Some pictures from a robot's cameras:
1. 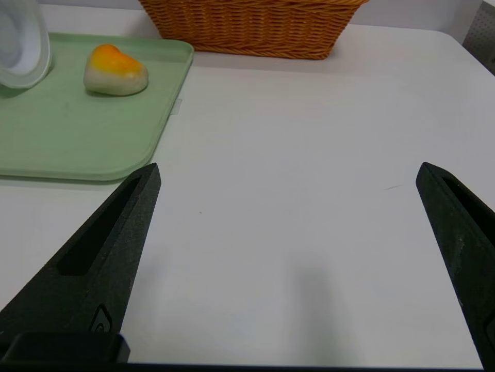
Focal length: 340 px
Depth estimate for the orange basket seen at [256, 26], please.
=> 411 mm
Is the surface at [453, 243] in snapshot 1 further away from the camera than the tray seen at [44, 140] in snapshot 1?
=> nope
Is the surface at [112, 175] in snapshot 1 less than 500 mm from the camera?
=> yep
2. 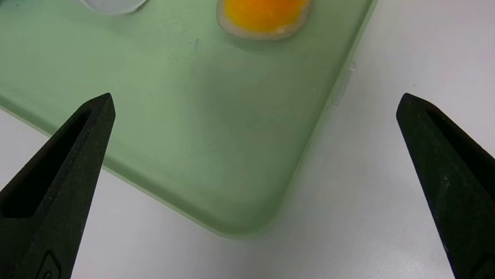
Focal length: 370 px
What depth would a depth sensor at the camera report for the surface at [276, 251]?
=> 247 mm
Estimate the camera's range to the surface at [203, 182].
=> 261 mm
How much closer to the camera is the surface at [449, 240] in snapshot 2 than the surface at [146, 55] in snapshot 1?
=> 337 mm
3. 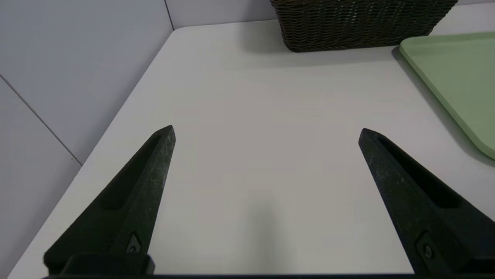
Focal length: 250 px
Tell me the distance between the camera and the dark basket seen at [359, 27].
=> 385 mm
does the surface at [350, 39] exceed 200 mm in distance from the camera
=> yep
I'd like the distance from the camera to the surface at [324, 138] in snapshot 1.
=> 314 mm
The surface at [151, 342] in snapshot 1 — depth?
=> 175 mm
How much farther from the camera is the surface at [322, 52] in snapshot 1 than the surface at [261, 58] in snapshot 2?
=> 177 mm
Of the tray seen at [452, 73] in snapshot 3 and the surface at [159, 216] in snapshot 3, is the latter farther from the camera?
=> nope
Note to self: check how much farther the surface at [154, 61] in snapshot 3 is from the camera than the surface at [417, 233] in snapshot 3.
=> 386 mm
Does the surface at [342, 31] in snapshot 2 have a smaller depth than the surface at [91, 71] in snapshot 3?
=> yep
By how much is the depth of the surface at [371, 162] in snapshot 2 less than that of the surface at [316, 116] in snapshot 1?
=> 104 mm
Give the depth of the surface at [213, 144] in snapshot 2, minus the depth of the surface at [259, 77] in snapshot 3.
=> -126 mm
